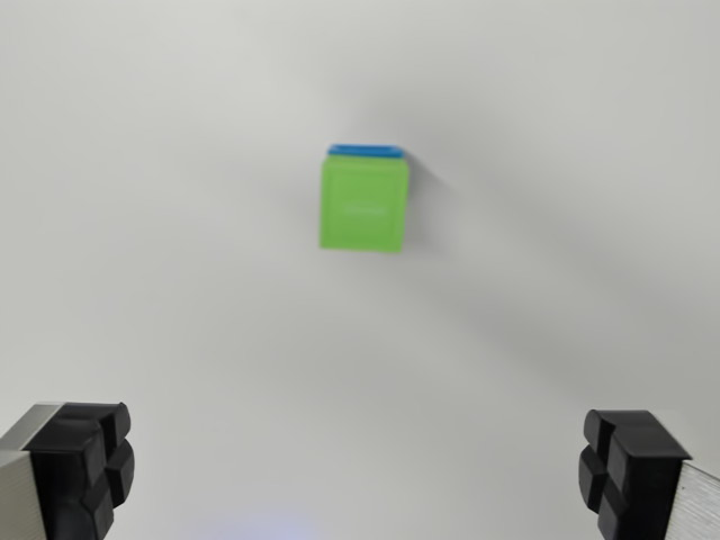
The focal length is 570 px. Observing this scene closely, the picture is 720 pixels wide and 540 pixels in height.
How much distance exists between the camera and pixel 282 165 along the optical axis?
455 millimetres

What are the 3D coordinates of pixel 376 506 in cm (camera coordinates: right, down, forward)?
(0.7, 22.3, 54.4)

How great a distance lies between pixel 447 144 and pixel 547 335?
186 mm

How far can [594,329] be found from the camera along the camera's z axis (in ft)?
1.61

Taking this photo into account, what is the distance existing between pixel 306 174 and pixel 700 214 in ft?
1.04

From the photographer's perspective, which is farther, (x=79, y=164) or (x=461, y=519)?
(x=461, y=519)

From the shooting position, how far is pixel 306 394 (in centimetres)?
51.1

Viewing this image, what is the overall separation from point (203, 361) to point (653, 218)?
39.6cm

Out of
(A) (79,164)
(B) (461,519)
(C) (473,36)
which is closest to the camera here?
(C) (473,36)

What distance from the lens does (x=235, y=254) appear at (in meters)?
0.47

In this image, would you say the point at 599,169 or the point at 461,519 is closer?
the point at 599,169

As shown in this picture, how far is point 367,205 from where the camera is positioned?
35.5 centimetres

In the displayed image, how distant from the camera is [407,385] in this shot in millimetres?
507

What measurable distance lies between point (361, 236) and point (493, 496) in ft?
1.04

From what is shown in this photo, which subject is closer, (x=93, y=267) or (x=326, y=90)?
(x=326, y=90)

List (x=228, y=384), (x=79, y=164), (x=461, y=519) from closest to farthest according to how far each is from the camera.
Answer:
(x=79, y=164), (x=228, y=384), (x=461, y=519)

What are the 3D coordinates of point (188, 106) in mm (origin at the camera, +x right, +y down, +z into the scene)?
(-139, -128, 442)

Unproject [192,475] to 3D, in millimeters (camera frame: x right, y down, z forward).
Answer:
(-165, 190, 536)

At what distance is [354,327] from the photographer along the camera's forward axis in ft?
1.61

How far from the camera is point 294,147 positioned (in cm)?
45.1

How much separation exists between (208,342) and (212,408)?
0.07 metres

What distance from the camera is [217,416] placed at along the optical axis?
51.8 centimetres

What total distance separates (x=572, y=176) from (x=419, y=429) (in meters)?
0.26
